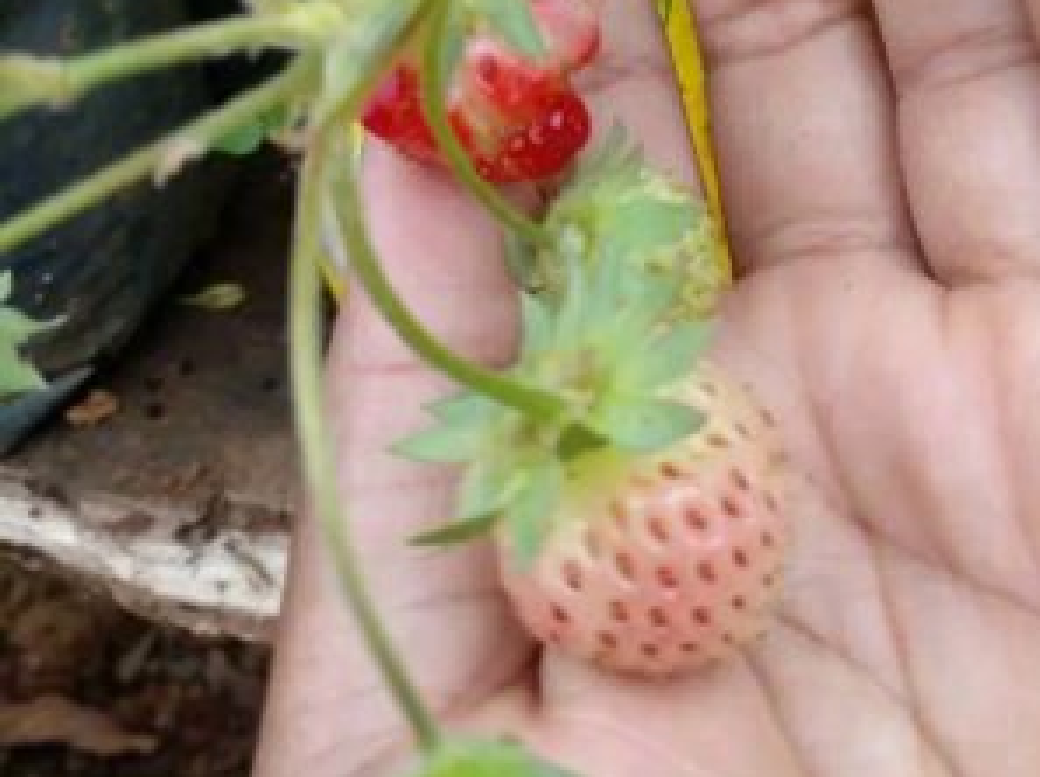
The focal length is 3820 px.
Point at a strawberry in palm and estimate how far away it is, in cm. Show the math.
Location: (625, 481)
Endpoints: (565, 278), (688, 670)
Apparent size = √((688 - 565)² + (670 - 278)²) = 411 px
Physical size ≈ 3.7 cm
Depth = focal length · physical size / apparent size = 3820 · 3.7 / 411 = 34.4 cm
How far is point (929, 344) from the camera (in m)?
0.399
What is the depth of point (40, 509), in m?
0.520
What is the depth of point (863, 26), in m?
0.421
